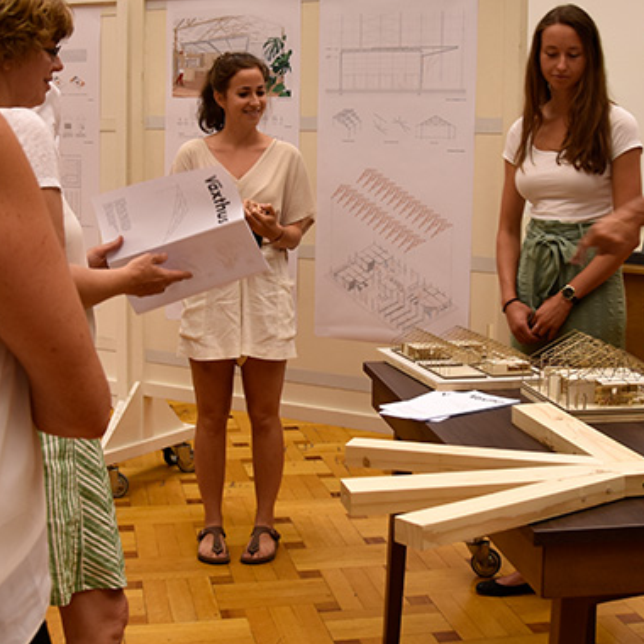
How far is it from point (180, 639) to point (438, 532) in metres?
1.69

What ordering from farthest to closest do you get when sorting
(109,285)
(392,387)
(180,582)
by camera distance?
(180,582), (392,387), (109,285)

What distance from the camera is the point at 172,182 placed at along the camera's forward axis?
2721 mm

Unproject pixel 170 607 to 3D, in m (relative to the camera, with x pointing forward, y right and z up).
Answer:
(3.33, -0.45, -0.85)

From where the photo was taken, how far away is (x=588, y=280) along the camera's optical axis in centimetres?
333

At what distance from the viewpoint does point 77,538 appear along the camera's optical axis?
1.77 meters

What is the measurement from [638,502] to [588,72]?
1.85 metres

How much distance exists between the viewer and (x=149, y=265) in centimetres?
247

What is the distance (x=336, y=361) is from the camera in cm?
513

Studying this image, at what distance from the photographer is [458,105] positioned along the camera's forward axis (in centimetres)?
462

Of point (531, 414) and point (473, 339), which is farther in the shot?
point (473, 339)

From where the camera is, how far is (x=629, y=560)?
68.3 inches

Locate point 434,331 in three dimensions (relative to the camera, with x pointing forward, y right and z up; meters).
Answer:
(4.72, 0.49, -0.04)

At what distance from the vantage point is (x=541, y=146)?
345cm

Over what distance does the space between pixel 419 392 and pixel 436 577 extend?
1.10m

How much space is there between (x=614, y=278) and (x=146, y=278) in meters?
1.63

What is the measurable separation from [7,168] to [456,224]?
3.78 m

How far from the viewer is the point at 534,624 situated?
3221 mm

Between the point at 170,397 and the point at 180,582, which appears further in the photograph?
the point at 170,397

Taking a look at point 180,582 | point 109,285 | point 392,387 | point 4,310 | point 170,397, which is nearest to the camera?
point 4,310

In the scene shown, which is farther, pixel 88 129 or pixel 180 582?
pixel 88 129

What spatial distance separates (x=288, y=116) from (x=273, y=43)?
0.34 meters

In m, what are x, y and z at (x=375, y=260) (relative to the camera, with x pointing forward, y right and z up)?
(4.87, 0.24, 0.28)
